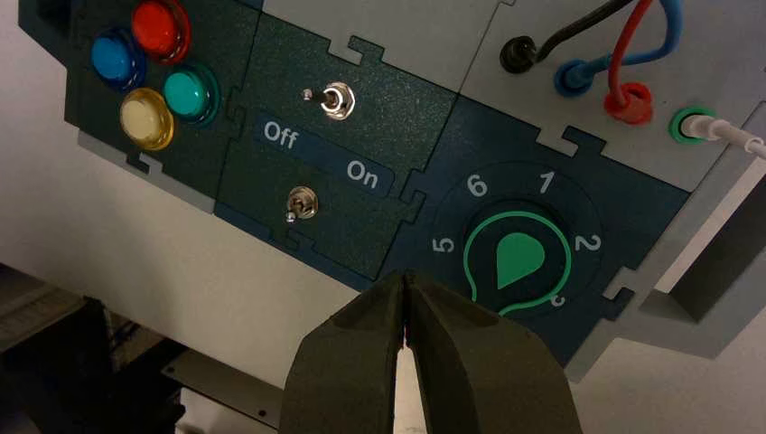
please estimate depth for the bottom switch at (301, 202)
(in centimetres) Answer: ~19.5 centimetres
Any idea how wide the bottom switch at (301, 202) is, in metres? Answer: ~0.015 metres
